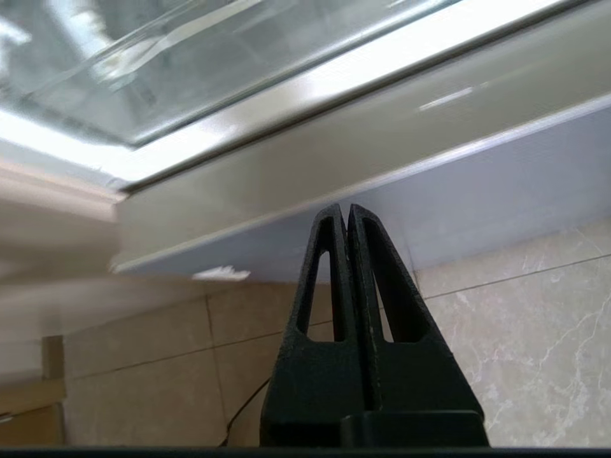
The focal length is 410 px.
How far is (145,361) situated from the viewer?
3.965ft

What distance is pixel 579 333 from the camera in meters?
0.83

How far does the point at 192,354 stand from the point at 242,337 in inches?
6.77

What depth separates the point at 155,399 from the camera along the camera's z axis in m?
1.18

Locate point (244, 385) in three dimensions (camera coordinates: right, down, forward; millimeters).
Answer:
(-162, 412, 1073)

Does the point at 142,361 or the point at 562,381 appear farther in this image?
the point at 142,361

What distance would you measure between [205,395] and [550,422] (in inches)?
32.82

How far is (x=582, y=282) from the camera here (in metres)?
0.83

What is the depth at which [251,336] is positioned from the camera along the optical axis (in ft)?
3.55

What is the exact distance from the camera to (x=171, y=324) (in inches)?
46.77

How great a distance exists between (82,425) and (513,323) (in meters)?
1.28

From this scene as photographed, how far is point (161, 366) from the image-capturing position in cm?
118.5

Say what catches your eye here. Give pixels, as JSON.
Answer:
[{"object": "fridge sill", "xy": [284, 95]}]

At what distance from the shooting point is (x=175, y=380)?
1.16 m

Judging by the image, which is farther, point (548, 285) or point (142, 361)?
point (142, 361)

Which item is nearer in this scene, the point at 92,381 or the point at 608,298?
the point at 608,298

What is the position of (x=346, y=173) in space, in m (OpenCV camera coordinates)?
(0.024, -0.032, 0.238)

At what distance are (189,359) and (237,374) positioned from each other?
6.31 inches
